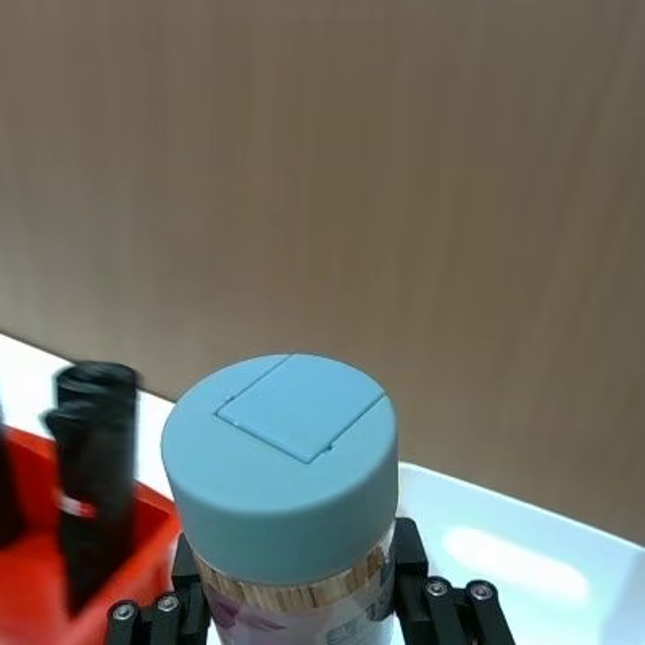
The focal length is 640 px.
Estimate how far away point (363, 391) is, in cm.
13.2
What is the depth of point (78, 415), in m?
0.325
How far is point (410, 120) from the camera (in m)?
0.378
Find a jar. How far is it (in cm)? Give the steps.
Pixel: (281, 445)
Endpoints: (183, 524), (395, 510)
Apparent size = √((395 - 183)² + (524 - 510)²) = 212 px
Actual size ≈ 4.1 cm
Distance = focal length · actual size / apparent size = 640 · 4.1 / 212 = 12.4 cm
